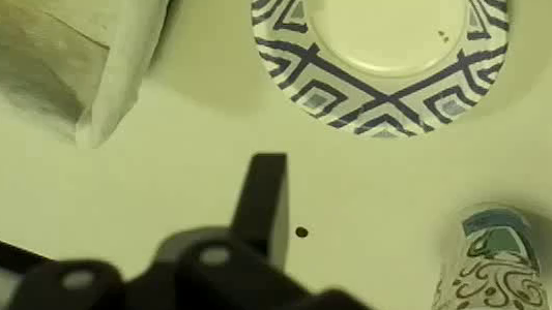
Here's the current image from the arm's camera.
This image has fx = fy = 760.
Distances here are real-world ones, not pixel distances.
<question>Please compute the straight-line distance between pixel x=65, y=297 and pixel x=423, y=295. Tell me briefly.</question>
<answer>Straight line: 531 millimetres.</answer>
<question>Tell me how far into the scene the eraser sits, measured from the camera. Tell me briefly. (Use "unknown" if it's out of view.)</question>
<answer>unknown</answer>
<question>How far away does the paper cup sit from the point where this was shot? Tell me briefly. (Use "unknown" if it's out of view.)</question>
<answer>Around 468 millimetres.</answer>
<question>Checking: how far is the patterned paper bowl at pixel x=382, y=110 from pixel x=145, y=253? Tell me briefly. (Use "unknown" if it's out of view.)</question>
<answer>282 millimetres</answer>
